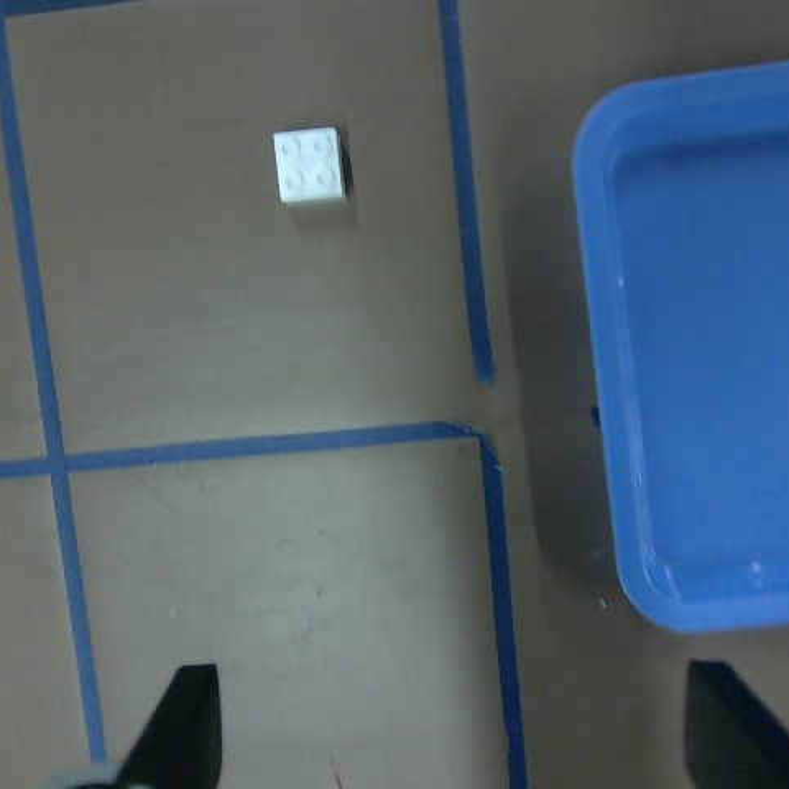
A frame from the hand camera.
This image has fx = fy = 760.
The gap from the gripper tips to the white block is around twelve inches.
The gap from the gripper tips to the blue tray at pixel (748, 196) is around thirteen inches.
